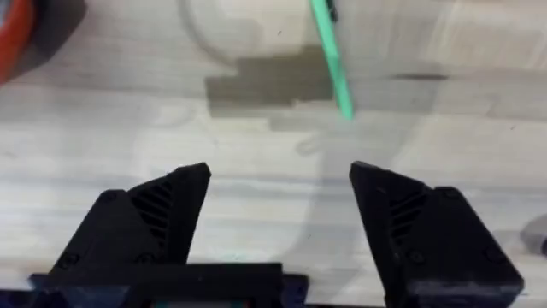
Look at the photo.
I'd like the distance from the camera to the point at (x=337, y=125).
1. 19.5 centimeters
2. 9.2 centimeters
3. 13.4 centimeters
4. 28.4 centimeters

4. 28.4 centimeters

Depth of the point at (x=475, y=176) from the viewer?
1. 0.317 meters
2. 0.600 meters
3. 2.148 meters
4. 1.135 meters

1. 0.317 meters

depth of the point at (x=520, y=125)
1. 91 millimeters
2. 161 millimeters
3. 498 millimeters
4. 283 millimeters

4. 283 millimeters

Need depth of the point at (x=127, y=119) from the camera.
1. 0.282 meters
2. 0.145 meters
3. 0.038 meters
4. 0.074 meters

1. 0.282 meters

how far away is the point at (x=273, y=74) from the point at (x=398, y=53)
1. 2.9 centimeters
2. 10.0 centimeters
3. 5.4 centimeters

2. 10.0 centimeters

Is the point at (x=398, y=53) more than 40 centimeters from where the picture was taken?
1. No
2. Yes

1. No

